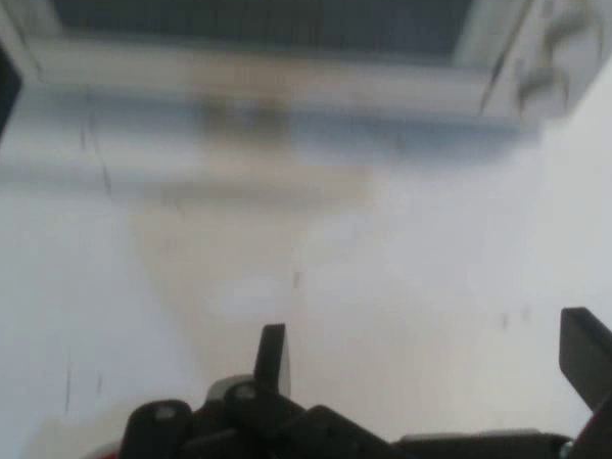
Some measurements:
(1) From where this photo was taken, how far away is pixel (x=476, y=59) (mm)?
Solution: 516 mm.
(2) How far does pixel (x=227, y=365) lie from the point of view of this shot (mm)?
Solution: 515 mm.
(3) Can you tell how far pixel (x=380, y=406) is from the camera (mm)?
Solution: 508 mm.
(4) Find the distance between pixel (x=441, y=363) and the camera. (Unit: mm)
Solution: 524 mm.
(5) Measure pixel (x=380, y=406) to pixel (x=227, y=365), straight line. (Unit: mm)
Solution: 131 mm.
(6) What's the as-the-crow-flies distance from pixel (x=308, y=378) to pixel (x=476, y=59) (mm)?
Solution: 300 mm.
(7) how far away is pixel (x=162, y=179) from the camera in this shot
(Unit: mm)
Solution: 579 mm.
(8) What is the distance between the camera and pixel (x=351, y=105) (mm)?
Solution: 576 mm.
